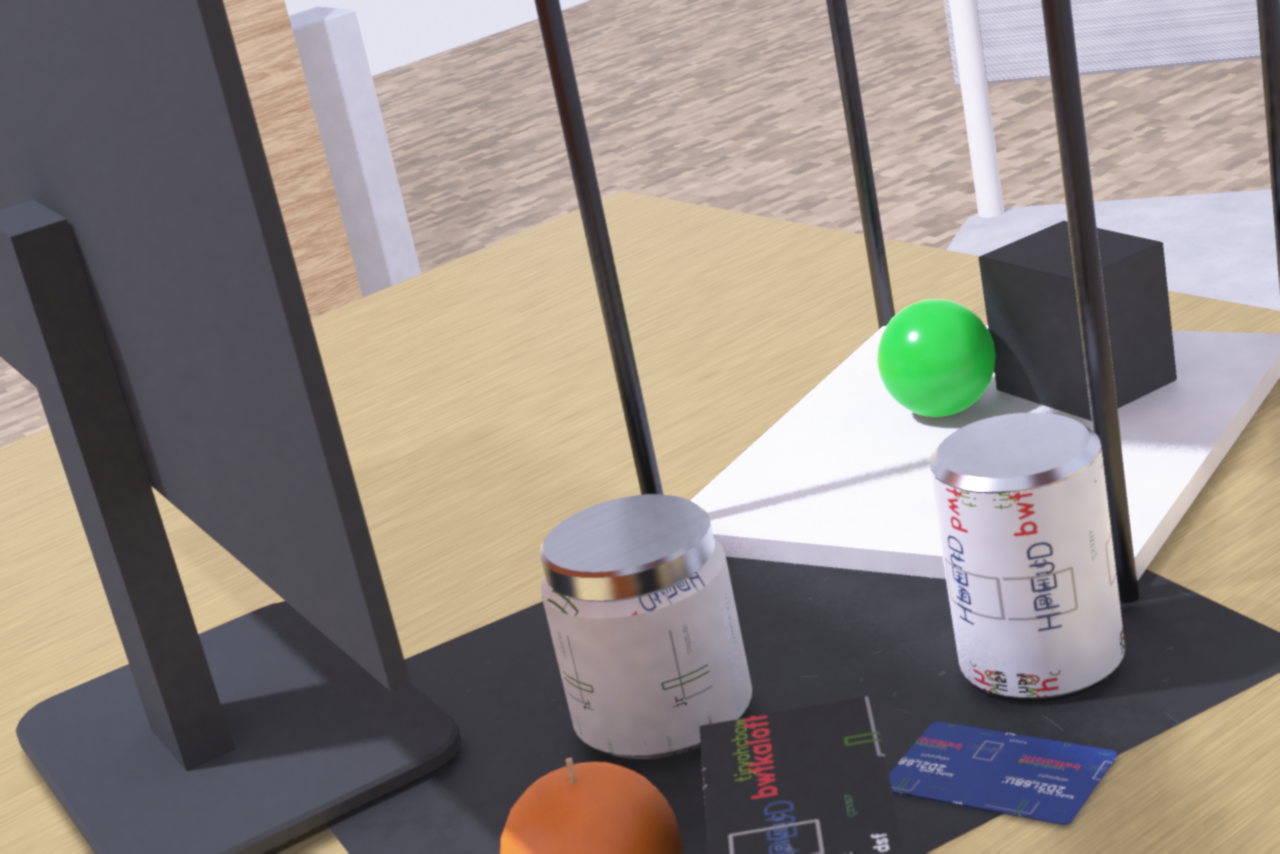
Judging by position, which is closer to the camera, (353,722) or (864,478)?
(353,722)

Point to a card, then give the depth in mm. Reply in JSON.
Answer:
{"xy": [1001, 772], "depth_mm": 856}

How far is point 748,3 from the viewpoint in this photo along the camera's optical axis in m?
5.768

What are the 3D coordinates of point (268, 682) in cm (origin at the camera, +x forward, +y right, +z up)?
(103.9, -18.8, -13.0)

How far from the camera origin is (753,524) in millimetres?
1089

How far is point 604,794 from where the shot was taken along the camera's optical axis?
30.84 inches

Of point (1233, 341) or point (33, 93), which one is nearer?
point (33, 93)

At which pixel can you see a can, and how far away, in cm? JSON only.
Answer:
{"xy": [1028, 555], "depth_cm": 86.8}

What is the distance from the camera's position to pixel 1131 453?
1078 millimetres

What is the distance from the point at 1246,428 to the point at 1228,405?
16mm

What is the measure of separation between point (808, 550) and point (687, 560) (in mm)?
181

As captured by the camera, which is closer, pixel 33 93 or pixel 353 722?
pixel 33 93

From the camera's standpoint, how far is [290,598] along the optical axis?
78.8 centimetres

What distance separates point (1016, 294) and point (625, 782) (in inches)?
18.06

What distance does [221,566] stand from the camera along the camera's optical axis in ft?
3.961

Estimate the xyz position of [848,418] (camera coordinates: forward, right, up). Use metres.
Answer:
(1.193, 0.121, 0.005)

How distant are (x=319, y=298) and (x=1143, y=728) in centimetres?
285.2

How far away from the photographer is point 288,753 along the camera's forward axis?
969mm

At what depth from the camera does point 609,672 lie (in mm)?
899
